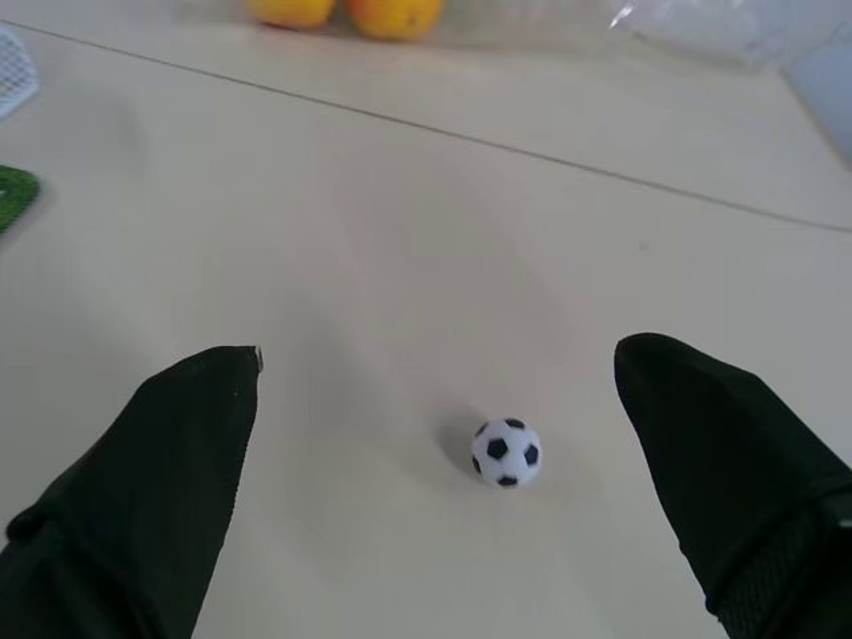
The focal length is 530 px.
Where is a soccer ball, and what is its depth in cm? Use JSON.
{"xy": [507, 453], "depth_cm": 16.4}
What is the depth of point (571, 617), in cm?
14.0
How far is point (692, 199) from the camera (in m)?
0.304
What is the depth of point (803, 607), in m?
0.059
